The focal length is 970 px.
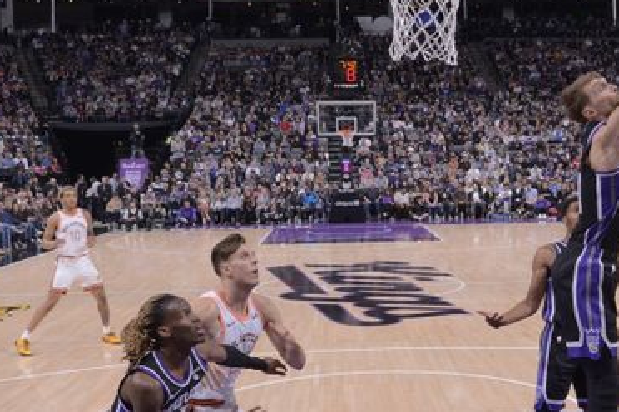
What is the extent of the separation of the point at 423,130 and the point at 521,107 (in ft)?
12.0

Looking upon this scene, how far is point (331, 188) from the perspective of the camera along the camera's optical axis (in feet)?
94.6

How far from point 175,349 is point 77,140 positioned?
3290 centimetres

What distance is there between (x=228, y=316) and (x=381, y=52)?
32908mm

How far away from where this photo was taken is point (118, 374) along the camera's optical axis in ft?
30.8

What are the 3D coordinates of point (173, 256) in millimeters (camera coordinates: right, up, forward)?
(-2671, -1020, 19574)

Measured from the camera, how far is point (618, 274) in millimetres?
4893

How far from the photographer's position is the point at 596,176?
4.53m

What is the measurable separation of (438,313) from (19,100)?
2494 cm

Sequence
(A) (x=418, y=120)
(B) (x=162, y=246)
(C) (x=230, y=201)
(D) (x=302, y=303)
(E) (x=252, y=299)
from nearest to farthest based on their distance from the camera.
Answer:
1. (E) (x=252, y=299)
2. (D) (x=302, y=303)
3. (B) (x=162, y=246)
4. (C) (x=230, y=201)
5. (A) (x=418, y=120)

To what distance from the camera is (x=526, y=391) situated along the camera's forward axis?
8.18 m

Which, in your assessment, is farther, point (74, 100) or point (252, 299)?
point (74, 100)

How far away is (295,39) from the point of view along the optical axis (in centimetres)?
3848

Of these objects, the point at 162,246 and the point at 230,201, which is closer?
the point at 162,246

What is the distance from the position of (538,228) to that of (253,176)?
9025mm

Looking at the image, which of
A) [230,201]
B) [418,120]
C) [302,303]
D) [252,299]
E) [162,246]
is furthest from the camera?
[418,120]

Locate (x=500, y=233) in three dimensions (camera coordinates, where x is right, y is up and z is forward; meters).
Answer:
(4.60, -0.66, 23.06)

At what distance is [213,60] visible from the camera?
123 feet

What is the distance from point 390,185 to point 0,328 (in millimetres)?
18153

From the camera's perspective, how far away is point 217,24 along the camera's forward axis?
40.9 m

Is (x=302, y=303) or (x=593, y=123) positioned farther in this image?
(x=302, y=303)

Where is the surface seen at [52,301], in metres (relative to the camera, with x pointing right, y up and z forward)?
(-2.64, -1.00, 10.29)

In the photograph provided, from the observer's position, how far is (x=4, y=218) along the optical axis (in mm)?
21793
